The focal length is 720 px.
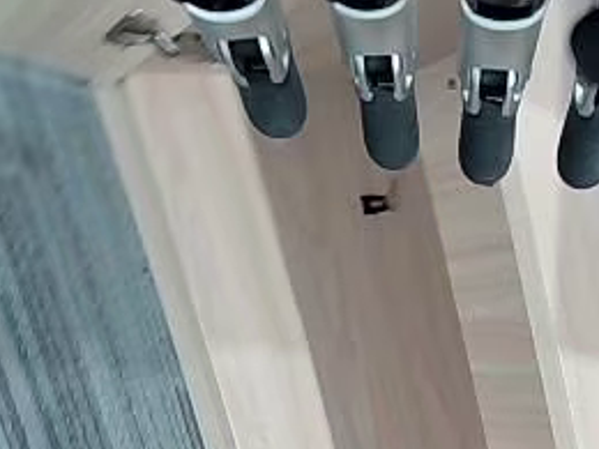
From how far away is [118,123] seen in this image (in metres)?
0.71

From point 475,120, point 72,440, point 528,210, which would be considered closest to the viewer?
point 475,120

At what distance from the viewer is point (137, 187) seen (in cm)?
70.5

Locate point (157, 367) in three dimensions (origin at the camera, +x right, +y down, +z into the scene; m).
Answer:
(-0.132, 0.136, 0.708)

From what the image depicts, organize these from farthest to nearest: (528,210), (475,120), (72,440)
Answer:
(72,440) → (528,210) → (475,120)

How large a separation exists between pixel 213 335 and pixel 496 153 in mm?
523

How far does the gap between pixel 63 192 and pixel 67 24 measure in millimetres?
157

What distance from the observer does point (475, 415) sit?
0.81 metres

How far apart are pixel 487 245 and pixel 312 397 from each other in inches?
10.16

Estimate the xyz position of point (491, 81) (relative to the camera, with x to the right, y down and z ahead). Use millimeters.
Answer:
(41, -30, 156)

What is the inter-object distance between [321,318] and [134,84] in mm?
265

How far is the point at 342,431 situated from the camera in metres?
0.71

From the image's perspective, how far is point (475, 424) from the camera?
2.656ft

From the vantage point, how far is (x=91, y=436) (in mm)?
663

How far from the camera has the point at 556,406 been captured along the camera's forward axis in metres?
0.36

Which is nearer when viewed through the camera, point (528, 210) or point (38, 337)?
point (528, 210)

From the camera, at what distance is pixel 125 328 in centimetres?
70.1

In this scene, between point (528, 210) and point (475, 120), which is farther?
point (528, 210)

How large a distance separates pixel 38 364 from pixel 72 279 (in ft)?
0.26

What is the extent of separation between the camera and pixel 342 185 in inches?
30.63

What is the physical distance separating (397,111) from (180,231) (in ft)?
1.70

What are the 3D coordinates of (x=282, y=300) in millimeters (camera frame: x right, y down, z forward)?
(-16, 74, 713)

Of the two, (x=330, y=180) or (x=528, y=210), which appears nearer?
(x=528, y=210)
